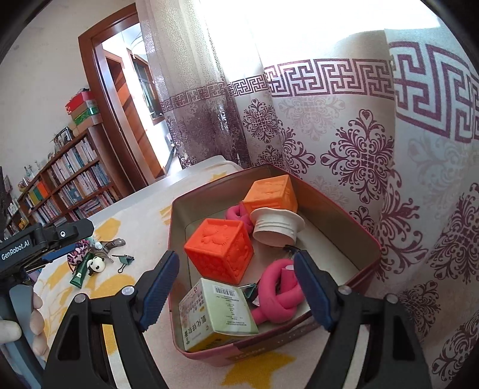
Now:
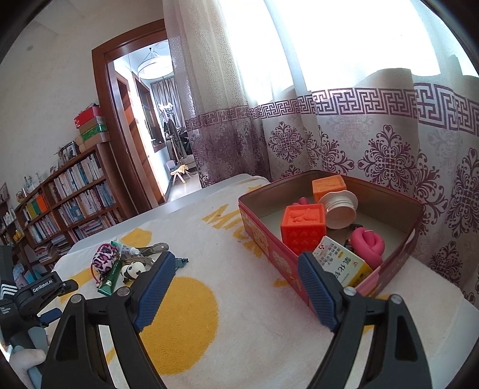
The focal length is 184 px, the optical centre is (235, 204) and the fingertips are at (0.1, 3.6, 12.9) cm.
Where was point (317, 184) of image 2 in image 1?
[256, 188]
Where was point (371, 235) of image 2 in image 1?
[290, 275]
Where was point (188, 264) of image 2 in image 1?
[134, 262]
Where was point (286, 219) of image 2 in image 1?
[194, 237]
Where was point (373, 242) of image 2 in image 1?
[290, 286]
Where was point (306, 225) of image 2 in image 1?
[206, 252]
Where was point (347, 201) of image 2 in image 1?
[277, 223]
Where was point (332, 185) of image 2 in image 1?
[270, 192]
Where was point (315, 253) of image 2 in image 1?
[188, 294]
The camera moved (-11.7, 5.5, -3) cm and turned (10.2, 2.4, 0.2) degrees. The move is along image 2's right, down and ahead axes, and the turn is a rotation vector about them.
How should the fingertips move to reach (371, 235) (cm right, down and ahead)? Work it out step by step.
Match in image 1: (290, 275)
Lens distortion: too large to triangulate
Depth by eye ≈ 17.4 cm
Right of the camera ≈ 16.3 cm
Down from the camera ≈ 3.7 cm
Offset = (right, down, depth) - fingertips = (16.3, 3.7, 17.4) - (0.1, 3.6, 12.9) = (16.2, 0.1, 4.5) cm
Between the fingers? no
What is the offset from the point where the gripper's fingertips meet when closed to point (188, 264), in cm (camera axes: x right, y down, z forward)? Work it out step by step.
Match in image 1: (134, 262)
Lens distortion: too large to triangulate
Depth by eye ≈ 27.8 cm
Right of the camera ≈ -7.5 cm
Down from the camera ≈ 9.7 cm
Offset = (right, down, depth) - fingertips = (-7.5, 9.7, 27.8) - (0.1, 3.6, 12.9) = (-7.6, 6.1, 14.9) cm
Between the fingers? no
